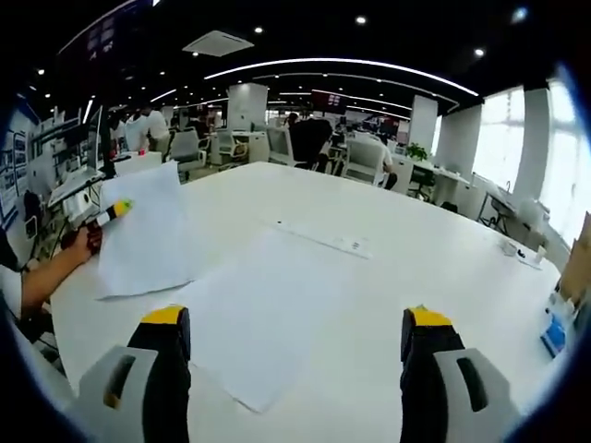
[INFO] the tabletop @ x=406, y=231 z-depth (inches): 20
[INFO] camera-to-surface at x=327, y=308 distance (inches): 11
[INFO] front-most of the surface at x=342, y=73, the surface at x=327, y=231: surface at x=327, y=231
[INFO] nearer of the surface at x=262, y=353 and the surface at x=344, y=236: surface at x=262, y=353
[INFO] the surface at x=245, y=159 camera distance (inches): 145
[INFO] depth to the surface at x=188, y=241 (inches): 15
